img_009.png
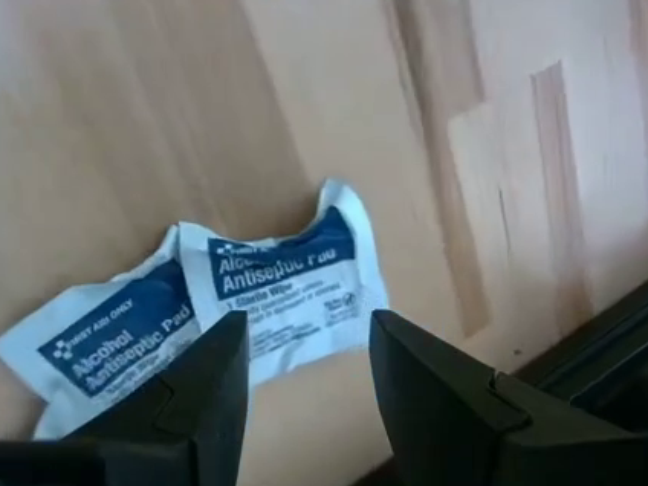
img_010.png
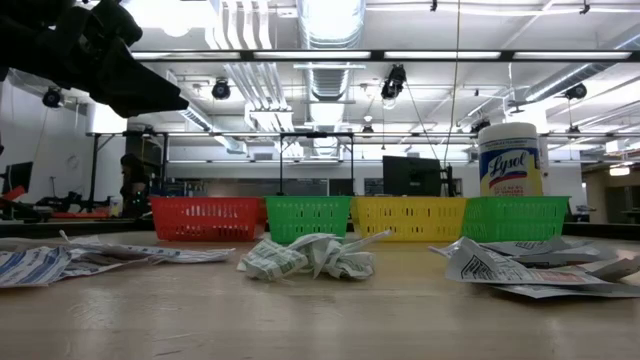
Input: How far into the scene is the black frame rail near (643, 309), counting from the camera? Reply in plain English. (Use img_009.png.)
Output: Roughly 19.3 centimetres.
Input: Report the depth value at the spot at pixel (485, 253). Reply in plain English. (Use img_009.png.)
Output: The camera is 16.1 centimetres from the spot at pixel (485, 253).
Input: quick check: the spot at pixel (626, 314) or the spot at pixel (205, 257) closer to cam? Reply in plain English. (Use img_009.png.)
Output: The closer one is the spot at pixel (205, 257).
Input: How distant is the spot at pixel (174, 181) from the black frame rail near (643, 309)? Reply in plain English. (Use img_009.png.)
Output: Around 17.6 centimetres, point to point.
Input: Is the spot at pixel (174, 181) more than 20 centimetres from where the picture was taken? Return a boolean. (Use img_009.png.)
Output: false
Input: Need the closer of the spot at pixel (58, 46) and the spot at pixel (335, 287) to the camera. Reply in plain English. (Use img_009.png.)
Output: The spot at pixel (58, 46) is closer to the camera.
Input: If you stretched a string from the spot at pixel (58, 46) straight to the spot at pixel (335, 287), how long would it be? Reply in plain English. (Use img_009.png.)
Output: Straight line: 8.4 centimetres.
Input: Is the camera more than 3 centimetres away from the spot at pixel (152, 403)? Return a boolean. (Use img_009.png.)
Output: true
